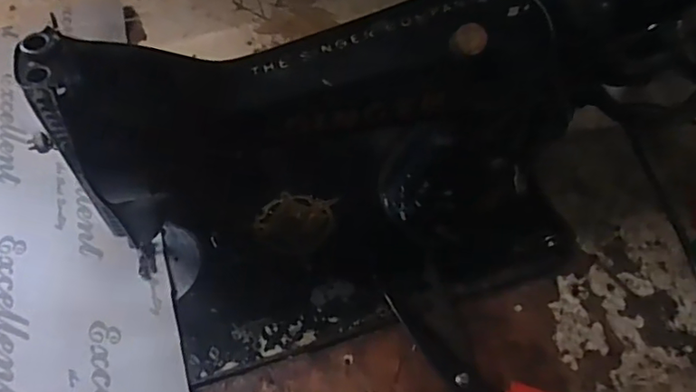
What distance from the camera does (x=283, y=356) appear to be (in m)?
0.370

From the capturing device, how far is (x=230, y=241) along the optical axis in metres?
0.409

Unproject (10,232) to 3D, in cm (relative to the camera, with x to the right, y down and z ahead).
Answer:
(-23.9, 2.5, 40.0)

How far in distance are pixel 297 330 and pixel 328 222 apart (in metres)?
0.084

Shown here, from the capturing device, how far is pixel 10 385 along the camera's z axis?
0.349 meters

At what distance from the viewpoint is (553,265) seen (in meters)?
0.405

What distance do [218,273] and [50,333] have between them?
110 millimetres

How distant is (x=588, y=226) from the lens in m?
0.423

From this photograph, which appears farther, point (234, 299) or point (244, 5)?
point (244, 5)

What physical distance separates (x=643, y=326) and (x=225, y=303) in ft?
0.927

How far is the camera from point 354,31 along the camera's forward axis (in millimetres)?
278

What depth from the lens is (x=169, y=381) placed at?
0.355 m

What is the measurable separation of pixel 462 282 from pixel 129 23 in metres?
0.377

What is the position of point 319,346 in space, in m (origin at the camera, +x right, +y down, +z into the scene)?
(-0.019, 0.098, 0.374)

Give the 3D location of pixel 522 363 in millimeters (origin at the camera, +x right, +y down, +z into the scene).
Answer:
(113, 107, 370)

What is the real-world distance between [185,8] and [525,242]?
1.228ft

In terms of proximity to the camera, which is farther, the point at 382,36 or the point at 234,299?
the point at 234,299

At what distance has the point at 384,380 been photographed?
0.363 m

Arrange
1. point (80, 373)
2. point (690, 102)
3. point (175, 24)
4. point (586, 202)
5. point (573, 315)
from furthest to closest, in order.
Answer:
point (175, 24)
point (586, 202)
point (573, 315)
point (80, 373)
point (690, 102)

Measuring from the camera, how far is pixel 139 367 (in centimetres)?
35.9

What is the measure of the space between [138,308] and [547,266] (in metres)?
0.281

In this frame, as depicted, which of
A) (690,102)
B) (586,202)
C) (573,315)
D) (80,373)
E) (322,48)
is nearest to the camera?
(322,48)

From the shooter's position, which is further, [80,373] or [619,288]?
[619,288]
